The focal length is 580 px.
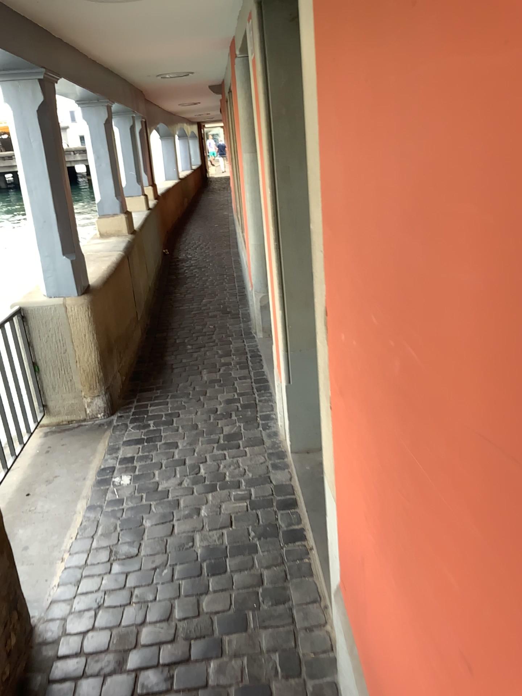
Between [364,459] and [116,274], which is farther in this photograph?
[116,274]

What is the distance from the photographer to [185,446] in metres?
3.05

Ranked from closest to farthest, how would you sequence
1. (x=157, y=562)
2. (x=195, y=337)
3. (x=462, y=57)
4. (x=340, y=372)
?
1. (x=462, y=57)
2. (x=340, y=372)
3. (x=157, y=562)
4. (x=195, y=337)

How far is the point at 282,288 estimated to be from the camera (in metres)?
2.62

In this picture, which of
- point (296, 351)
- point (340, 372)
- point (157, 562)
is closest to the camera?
point (340, 372)

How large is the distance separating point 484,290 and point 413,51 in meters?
0.28

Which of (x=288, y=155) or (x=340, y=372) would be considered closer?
(x=340, y=372)

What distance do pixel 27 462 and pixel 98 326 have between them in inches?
36.5

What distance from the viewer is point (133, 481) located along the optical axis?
2.77m

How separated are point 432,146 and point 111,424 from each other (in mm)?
3073

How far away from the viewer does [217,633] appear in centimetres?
184

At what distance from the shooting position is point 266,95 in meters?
2.34

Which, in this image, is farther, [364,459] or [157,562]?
[157,562]

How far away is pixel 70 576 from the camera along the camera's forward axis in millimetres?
2186

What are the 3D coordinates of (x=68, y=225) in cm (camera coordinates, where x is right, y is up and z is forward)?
(-105, 63, 316)

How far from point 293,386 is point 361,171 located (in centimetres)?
205

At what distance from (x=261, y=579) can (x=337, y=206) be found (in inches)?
58.8

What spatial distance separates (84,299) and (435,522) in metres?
2.94

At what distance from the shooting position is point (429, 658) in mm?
752

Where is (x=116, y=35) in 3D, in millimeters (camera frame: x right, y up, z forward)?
(-773, 1650, 3135)

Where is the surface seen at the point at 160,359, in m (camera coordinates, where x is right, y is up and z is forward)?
(-0.73, -0.14, 4.26)

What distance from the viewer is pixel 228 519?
7.91 ft

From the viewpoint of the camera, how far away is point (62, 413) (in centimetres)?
341
